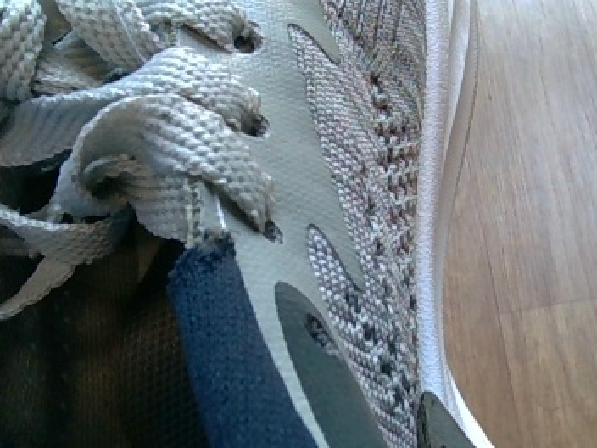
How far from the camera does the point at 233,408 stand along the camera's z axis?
0.065m

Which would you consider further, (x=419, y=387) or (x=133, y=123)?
(x=419, y=387)

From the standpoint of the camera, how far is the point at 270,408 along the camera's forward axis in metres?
0.065

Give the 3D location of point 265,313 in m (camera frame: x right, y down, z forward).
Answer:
(-0.003, 0.009, 0.068)

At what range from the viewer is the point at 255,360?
2.59 inches

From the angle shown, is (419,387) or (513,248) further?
(513,248)

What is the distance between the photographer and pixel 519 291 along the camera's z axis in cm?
50.9

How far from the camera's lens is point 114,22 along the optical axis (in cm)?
8.8

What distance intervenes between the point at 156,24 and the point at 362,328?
48 mm

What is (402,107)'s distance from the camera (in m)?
0.120

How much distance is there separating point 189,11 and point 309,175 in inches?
1.09

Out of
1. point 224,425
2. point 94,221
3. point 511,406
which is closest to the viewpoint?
point 224,425

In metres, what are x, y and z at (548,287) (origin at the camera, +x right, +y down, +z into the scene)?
(0.191, 0.048, 0.502)

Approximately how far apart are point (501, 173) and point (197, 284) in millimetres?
527

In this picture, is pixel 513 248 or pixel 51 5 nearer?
pixel 51 5

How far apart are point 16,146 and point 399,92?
0.212ft

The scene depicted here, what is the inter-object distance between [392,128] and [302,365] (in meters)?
0.057

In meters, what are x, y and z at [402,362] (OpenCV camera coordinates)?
(0.013, 0.018, 0.085)

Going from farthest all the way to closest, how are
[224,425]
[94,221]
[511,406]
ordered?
[511,406] → [94,221] → [224,425]

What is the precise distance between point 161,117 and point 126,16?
0.072 ft

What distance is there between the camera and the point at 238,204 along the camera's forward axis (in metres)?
0.073

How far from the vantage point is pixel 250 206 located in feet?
0.238

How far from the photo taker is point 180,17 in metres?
0.091
